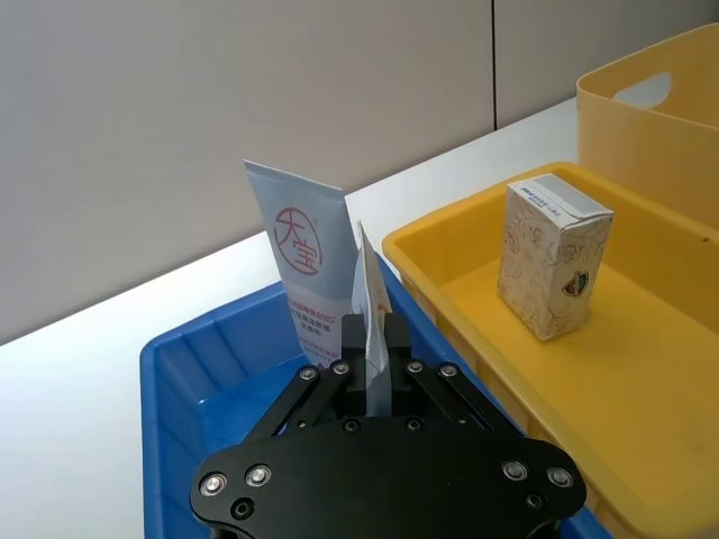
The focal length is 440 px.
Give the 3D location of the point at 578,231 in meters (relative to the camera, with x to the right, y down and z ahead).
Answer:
(0.126, -0.022, 0.252)

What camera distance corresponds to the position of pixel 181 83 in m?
0.40

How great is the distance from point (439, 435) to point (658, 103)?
1.510 ft

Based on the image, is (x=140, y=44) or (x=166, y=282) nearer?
(x=140, y=44)

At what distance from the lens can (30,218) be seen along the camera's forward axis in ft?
1.31

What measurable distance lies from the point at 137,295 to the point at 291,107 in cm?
25.2

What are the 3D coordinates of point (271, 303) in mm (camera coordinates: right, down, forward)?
(-61, 23, 309)

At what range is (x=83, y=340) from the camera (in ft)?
1.38

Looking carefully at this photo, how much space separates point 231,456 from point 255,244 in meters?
0.38

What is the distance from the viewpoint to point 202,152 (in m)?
0.44

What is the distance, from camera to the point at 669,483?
230 millimetres

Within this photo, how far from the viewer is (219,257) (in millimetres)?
470

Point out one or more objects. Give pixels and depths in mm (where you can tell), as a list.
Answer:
- tube [309, 304]: 237 mm
- red round logo [305, 243]
- carton [553, 256]: 264 mm

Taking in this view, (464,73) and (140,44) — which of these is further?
(464,73)

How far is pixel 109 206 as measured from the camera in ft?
1.40

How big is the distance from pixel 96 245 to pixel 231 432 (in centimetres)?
26.0

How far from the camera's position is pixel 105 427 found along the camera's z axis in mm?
341
